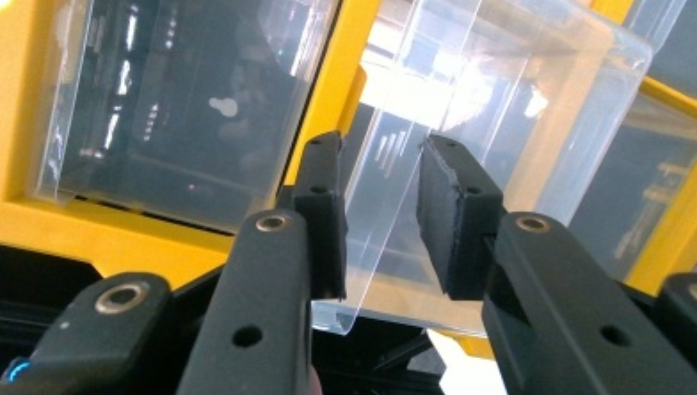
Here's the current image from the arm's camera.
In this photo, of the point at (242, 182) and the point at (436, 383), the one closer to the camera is the point at (242, 182).
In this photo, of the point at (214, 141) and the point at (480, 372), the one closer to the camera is the point at (214, 141).
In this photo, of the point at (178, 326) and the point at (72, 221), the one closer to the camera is the point at (178, 326).
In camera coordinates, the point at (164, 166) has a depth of 147 mm.
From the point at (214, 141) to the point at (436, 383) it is 1409 mm.
